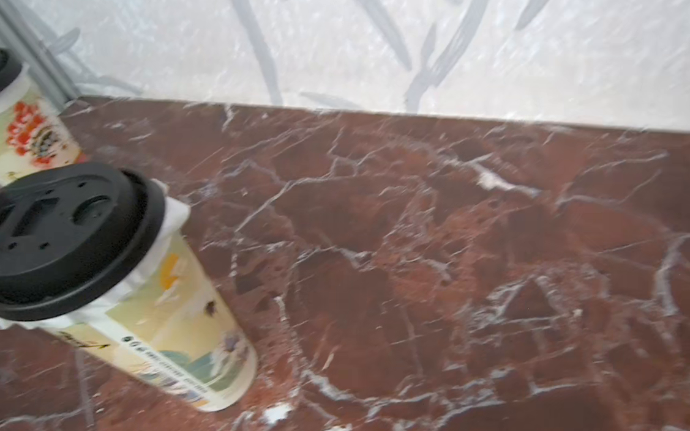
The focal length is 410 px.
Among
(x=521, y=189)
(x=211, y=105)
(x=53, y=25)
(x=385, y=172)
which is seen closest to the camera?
(x=521, y=189)

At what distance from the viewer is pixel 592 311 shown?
30.8 cm

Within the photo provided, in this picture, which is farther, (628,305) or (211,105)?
(211,105)

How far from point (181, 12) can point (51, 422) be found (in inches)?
18.59

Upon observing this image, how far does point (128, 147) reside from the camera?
63.6 cm

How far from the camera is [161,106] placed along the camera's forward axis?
694 mm

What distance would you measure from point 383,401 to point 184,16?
0.539 m

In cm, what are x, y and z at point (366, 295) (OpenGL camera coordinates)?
(2.2, -6.9, -37.6)

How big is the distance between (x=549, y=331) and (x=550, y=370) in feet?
0.105

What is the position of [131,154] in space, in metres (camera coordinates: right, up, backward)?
(-0.278, 0.072, -0.620)

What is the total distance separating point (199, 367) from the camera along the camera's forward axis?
29.0 centimetres

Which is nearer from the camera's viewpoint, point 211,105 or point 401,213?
point 401,213

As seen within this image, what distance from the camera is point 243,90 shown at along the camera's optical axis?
659 millimetres

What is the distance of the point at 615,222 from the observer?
0.357 m

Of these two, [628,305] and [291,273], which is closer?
[628,305]

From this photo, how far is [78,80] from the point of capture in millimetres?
779

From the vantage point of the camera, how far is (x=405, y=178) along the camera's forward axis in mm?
464

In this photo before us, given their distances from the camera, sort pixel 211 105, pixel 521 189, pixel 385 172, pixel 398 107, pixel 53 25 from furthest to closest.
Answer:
1. pixel 53 25
2. pixel 211 105
3. pixel 398 107
4. pixel 385 172
5. pixel 521 189

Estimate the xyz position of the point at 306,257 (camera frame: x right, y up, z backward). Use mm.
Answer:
(-35, -41, -425)

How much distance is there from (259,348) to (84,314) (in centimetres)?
16.9

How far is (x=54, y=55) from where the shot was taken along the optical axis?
29.92 inches

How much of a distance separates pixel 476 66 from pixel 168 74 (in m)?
0.466

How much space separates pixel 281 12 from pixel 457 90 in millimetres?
237
